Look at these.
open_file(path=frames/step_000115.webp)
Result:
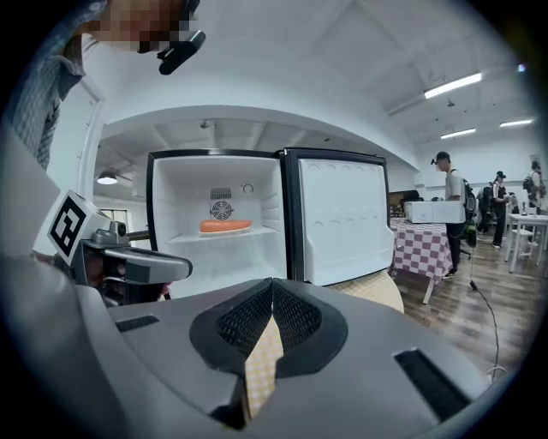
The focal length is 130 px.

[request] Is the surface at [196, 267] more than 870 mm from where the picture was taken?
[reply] No
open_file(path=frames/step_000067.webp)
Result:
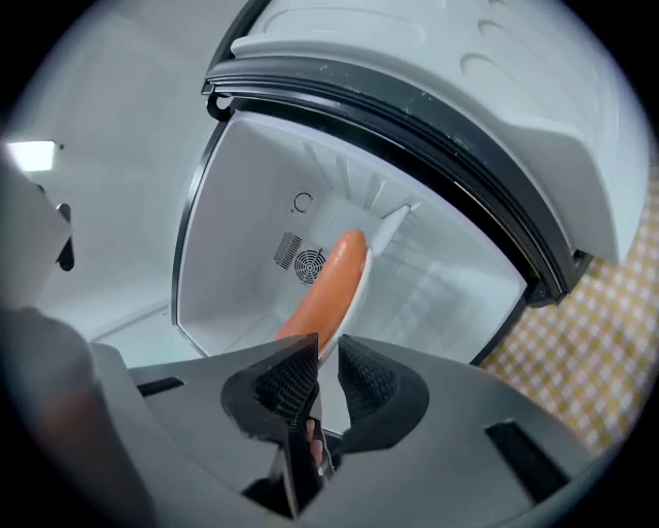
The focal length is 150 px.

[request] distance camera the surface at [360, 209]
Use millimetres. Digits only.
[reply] 323
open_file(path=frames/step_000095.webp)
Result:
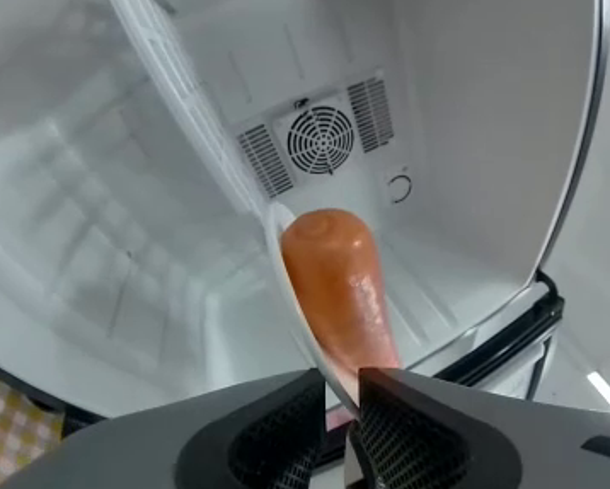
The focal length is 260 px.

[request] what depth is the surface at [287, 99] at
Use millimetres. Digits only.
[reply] 256
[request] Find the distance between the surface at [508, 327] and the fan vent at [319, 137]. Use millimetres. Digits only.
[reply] 315
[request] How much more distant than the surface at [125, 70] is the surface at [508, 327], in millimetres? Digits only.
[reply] 44
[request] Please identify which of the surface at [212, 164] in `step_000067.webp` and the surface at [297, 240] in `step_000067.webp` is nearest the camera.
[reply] surface at [212, 164] in `step_000067.webp`
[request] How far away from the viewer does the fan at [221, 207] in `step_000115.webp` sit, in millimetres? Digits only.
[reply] 530
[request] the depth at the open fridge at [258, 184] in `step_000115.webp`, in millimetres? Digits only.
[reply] 586
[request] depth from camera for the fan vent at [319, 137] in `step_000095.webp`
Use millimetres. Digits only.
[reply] 283
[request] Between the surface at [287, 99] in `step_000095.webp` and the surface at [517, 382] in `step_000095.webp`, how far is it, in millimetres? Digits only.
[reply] 491
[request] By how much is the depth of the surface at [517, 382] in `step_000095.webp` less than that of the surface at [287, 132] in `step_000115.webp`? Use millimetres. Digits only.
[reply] 2817
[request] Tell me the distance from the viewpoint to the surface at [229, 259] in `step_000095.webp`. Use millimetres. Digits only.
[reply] 359
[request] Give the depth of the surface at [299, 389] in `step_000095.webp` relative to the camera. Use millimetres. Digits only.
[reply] 84
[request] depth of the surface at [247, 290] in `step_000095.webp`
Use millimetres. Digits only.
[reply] 399
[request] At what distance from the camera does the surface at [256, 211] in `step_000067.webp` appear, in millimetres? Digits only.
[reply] 286
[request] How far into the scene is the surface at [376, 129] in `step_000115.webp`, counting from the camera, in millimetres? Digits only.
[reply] 2004
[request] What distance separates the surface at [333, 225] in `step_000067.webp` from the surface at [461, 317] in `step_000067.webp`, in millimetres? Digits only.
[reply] 300
